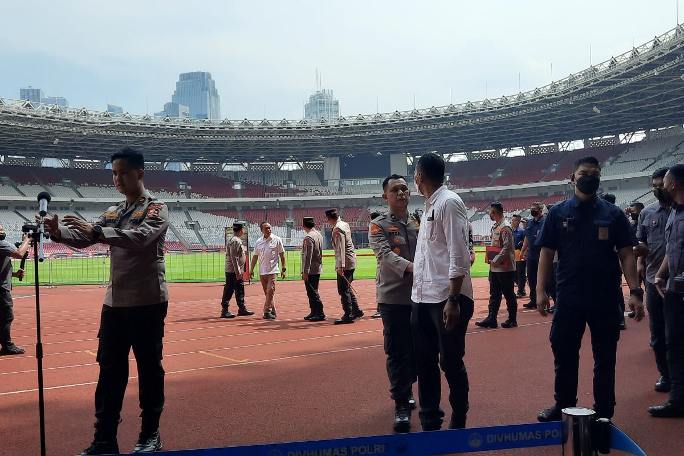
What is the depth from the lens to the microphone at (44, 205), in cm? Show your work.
Opposite edges: (44, 191), (44, 217)
Real size parallel to the image plane ~ 16.9 cm
Size in pixels = 217 - 191 = 26 px
Focal length ~ 520 px
Depth = focal length * real size / size in pixels = 520 * 16.9 / 26 = 338.0 cm
